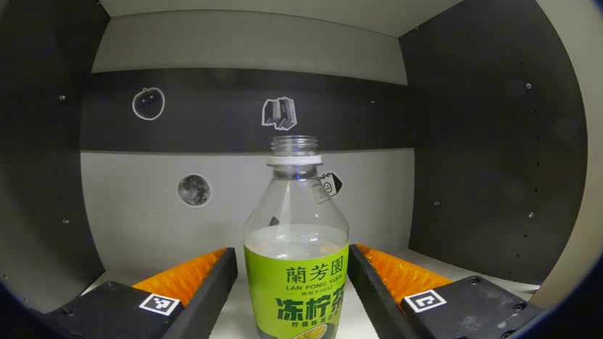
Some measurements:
Operator: Pixel <201, 304> vs the bottle at <295, 252>, which is nearer the lens?
Robot: pixel <201, 304>
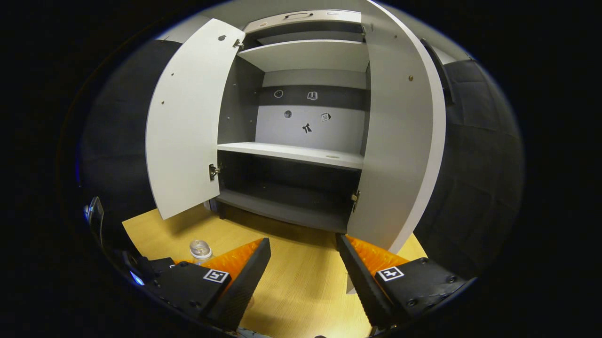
Operator: Pixel <313, 252> vs the cabinet at <301, 155>, which is nearer the lens?
Robot: the cabinet at <301, 155>
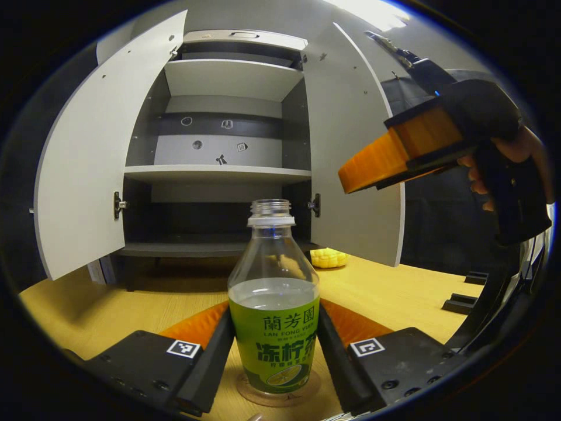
Operator: Pixel <379, 308> vs the bottle at <273, 304>, which is nearer the lens?
Robot: the bottle at <273, 304>
